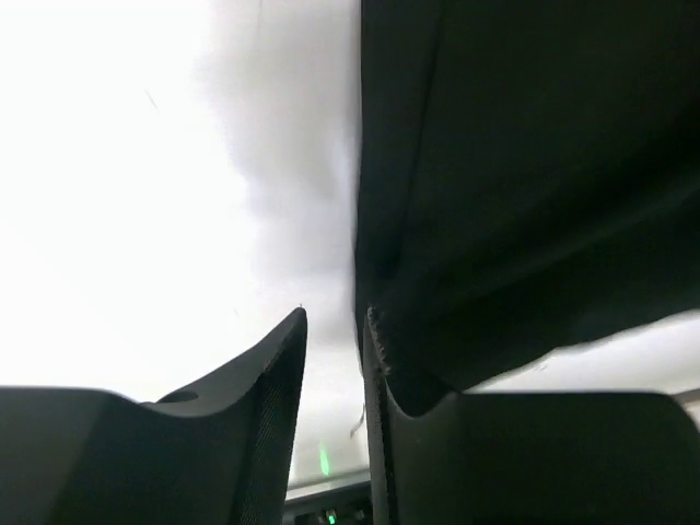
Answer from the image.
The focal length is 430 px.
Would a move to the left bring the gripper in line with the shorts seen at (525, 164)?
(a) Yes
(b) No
(b)
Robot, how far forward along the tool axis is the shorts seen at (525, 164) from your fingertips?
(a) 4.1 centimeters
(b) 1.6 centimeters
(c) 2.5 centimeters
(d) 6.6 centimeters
(d)
